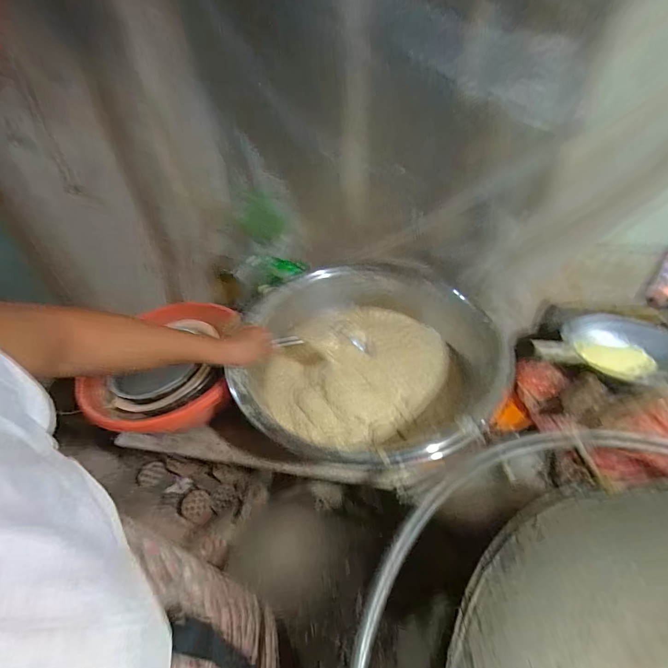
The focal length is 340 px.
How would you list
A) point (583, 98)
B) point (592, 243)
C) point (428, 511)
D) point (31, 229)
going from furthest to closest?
point (31, 229) → point (592, 243) → point (583, 98) → point (428, 511)

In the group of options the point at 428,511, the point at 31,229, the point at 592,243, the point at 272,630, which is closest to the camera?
the point at 428,511

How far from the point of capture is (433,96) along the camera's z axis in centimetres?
71.0

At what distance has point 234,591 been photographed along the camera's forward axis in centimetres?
51.4

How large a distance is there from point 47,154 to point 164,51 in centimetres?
60.5

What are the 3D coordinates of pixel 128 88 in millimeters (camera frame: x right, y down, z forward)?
(-443, -528, 735)

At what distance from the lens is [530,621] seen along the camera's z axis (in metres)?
0.368

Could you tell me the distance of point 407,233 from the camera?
35.74 inches

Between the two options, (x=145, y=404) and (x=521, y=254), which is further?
(x=521, y=254)

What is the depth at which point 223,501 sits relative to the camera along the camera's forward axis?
4.067 ft

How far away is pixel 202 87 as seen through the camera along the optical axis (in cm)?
69.3

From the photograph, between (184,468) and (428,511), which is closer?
(428,511)

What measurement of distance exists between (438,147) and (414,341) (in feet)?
1.498

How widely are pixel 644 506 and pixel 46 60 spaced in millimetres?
1409

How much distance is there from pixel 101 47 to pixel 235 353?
707 millimetres

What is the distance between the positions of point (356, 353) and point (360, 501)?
15.96 inches

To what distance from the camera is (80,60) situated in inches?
29.48

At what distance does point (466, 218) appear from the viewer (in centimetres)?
85.1

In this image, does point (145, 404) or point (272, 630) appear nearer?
point (272, 630)

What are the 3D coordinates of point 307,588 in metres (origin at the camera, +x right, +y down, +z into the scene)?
(-0.087, 0.853, 1.143)

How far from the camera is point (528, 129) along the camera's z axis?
0.695 metres

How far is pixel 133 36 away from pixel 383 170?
1.860ft

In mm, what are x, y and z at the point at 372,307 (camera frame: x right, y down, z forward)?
(112, -77, 1004)
